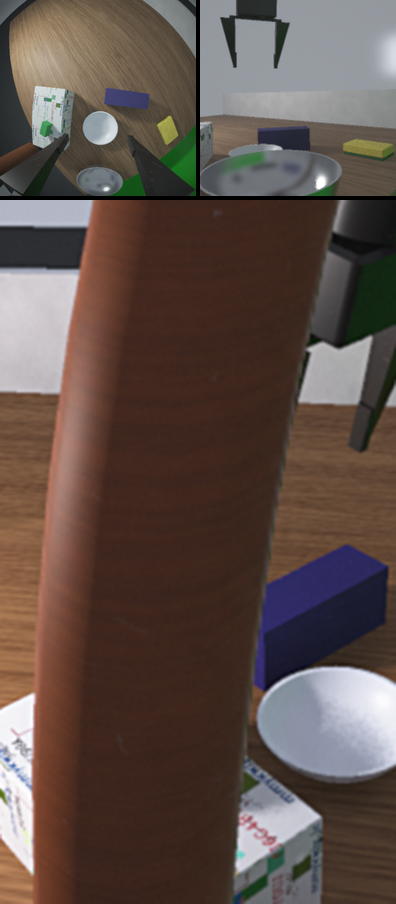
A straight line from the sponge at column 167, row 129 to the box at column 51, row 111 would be 407 millimetres long.
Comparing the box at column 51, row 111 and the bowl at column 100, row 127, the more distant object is the bowl.
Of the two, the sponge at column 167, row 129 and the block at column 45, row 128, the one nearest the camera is the block.
